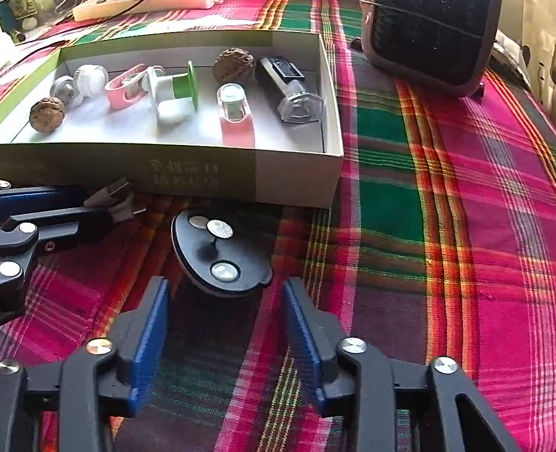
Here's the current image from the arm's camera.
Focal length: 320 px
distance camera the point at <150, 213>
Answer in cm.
~15.1 cm
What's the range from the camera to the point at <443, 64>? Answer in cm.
~20.9 cm
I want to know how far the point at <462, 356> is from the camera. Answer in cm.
~11.7 cm
